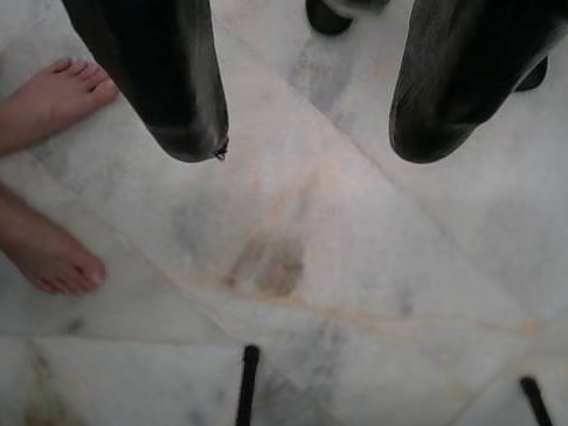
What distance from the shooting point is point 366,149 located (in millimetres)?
638

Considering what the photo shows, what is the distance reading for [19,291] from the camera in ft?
2.188

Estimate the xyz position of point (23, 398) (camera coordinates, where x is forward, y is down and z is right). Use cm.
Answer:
(68.9, 26.5, -37.0)

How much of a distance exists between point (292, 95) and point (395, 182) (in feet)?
0.602

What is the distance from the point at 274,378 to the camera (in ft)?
2.220

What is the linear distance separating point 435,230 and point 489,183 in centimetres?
9.8

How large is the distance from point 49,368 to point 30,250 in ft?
0.619

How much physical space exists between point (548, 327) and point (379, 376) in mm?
251

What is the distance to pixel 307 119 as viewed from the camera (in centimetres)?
63.2

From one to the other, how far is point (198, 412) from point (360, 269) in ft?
1.011

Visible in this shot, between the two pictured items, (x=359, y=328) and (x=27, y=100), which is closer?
(x=27, y=100)

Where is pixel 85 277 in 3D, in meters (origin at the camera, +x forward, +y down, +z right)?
(0.652, 0.087, -0.269)

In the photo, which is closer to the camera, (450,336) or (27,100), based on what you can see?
(27,100)

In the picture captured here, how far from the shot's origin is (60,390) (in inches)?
26.98

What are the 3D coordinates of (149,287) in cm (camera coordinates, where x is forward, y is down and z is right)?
(66.3, 10.3, -18.6)

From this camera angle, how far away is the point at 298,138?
0.636 metres

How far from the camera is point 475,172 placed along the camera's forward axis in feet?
2.103

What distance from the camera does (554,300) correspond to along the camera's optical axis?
66.3cm

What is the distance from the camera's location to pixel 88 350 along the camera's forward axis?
2.217ft

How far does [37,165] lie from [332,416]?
538 millimetres
